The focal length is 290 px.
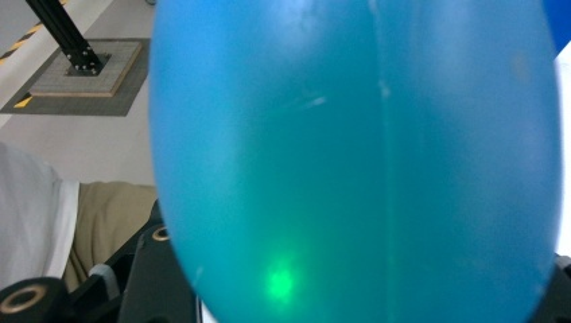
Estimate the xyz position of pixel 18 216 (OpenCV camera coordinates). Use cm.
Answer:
(-28.7, 5.8, 31.3)

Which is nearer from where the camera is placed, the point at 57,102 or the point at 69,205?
the point at 69,205

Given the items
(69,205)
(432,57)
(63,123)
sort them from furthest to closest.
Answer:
(63,123) > (69,205) > (432,57)

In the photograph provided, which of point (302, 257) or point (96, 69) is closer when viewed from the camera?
point (302, 257)

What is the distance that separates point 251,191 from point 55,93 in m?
1.68

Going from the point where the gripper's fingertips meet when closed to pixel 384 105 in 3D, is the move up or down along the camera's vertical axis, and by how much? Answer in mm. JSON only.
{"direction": "up", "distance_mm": 17}

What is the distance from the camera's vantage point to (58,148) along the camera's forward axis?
1.16m

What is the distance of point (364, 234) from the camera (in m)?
0.05

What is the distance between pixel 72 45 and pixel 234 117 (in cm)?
166.2

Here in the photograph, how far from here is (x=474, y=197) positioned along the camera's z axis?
50 mm

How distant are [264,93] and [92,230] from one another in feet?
1.35

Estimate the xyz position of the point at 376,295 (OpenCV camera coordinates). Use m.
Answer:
(0.015, 0.022, 0.049)

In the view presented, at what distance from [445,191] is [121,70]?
165.3 centimetres

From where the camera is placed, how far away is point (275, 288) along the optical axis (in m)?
0.05

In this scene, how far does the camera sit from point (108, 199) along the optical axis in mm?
393

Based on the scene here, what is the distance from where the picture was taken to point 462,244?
50 mm

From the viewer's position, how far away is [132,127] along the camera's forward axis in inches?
47.92

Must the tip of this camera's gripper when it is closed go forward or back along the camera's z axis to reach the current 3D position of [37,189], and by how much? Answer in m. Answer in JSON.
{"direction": "forward", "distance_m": 0.234}

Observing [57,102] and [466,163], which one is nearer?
[466,163]

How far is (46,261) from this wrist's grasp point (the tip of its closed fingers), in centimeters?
36.8

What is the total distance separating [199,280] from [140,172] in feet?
3.74

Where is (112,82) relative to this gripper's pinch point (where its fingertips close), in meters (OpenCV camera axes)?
(-0.814, -0.381, 1.248)

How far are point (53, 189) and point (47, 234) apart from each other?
0.226 feet

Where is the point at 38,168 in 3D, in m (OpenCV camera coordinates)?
(-0.308, 0.008, 0.363)

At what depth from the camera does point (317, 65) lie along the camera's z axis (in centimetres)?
4.6

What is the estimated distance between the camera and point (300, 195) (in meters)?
0.05

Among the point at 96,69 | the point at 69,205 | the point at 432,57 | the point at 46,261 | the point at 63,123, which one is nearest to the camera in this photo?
the point at 432,57
